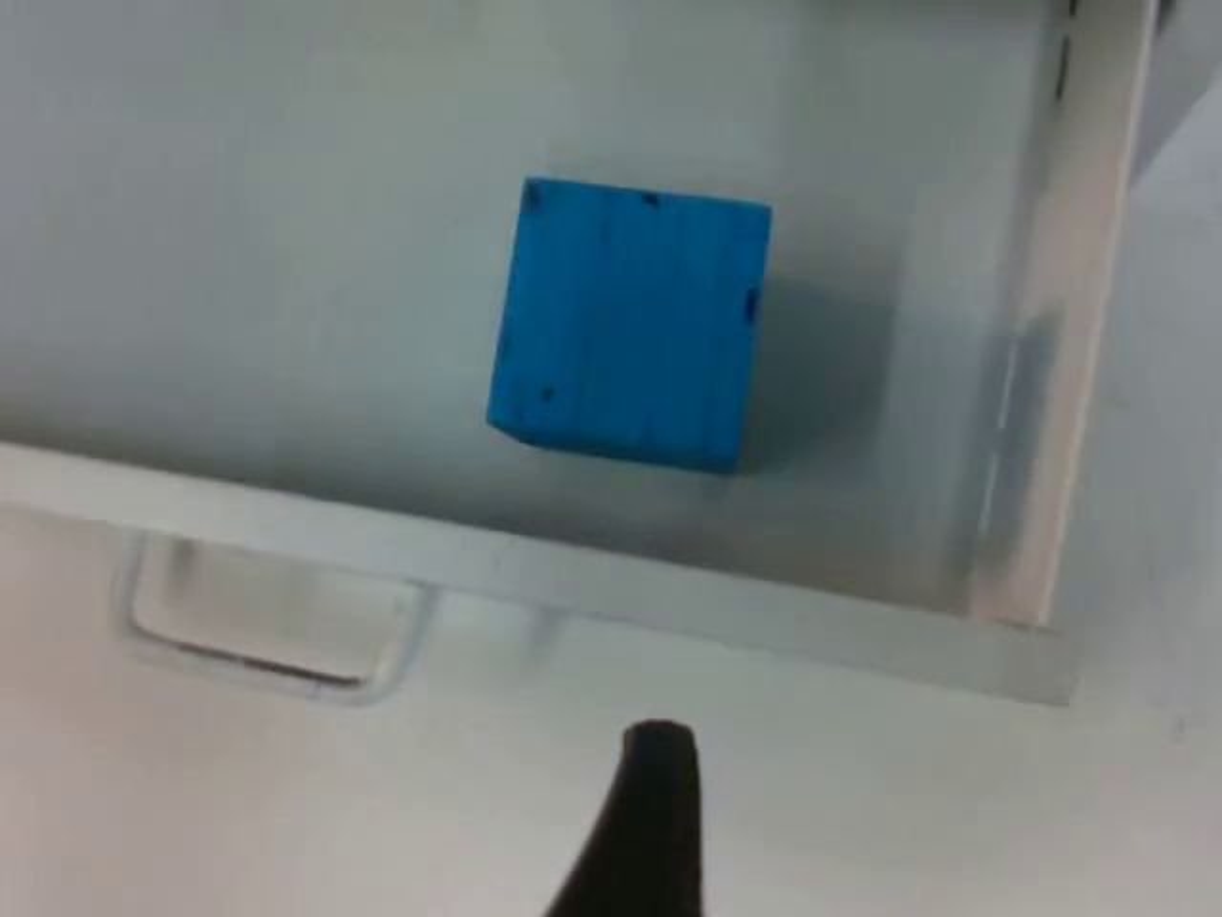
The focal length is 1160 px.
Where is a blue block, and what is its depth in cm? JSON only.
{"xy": [625, 348], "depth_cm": 22.4}
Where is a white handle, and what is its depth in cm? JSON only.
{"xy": [180, 654], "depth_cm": 29.7}
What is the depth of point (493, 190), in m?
0.307
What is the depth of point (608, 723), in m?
0.284
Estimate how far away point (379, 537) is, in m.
0.231
